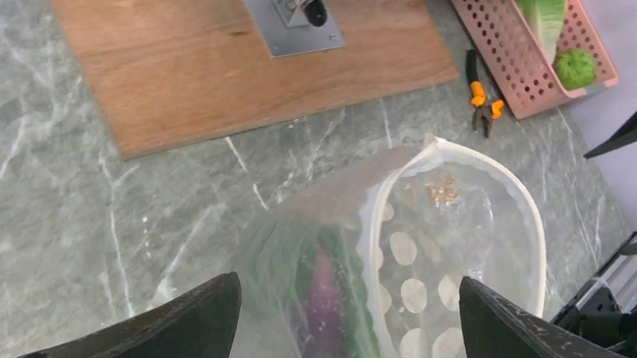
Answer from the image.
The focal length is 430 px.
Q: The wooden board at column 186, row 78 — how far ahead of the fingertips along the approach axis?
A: about 27.3 cm
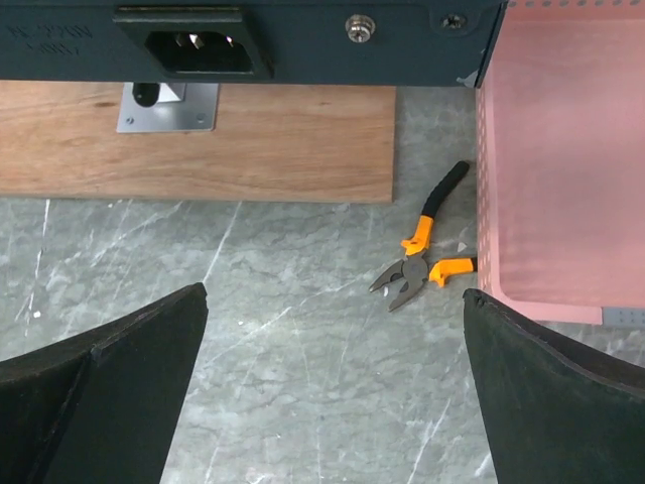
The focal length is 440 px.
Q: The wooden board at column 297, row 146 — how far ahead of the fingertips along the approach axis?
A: about 23.9 cm
